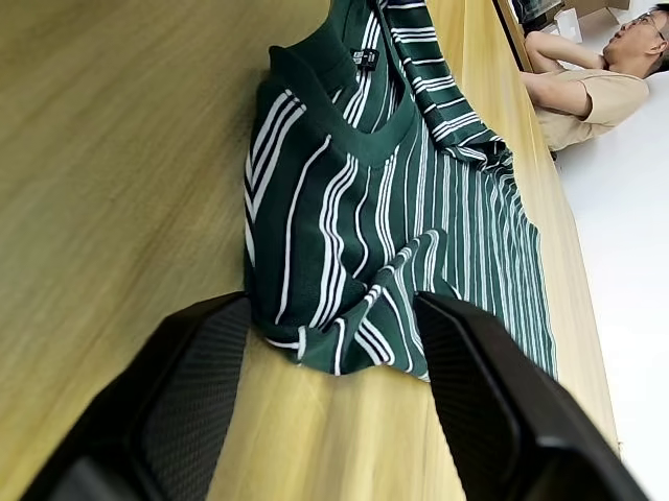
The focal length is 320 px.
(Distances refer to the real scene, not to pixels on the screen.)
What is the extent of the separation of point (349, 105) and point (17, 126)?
0.151 meters

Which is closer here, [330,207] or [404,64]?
[330,207]

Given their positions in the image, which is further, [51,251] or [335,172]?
[335,172]

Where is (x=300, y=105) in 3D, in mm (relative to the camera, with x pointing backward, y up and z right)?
(-137, 71, -14)

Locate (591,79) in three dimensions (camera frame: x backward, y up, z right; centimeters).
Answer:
(-97.8, 59.6, 80.2)

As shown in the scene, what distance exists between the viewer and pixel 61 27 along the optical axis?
8.9 cm

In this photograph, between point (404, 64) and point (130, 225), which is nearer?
point (130, 225)

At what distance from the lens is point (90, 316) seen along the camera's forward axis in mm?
81

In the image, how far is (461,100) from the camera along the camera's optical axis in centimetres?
29.7

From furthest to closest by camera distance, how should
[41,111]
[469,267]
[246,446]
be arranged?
[469,267], [246,446], [41,111]

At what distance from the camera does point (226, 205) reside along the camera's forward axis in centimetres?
11.7

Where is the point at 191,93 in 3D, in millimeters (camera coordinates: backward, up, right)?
(-117, 65, -52)

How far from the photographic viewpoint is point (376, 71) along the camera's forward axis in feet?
0.697

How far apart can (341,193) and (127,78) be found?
91 mm

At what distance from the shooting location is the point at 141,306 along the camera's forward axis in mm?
89

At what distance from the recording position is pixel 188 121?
4.47 inches

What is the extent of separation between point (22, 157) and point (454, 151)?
294 mm

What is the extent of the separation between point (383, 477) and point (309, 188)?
0.454 feet

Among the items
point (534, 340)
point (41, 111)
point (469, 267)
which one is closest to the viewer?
point (41, 111)

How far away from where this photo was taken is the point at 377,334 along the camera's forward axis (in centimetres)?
15.5

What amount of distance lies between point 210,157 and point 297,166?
35 mm

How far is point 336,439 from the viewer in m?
0.134

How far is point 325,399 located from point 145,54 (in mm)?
144
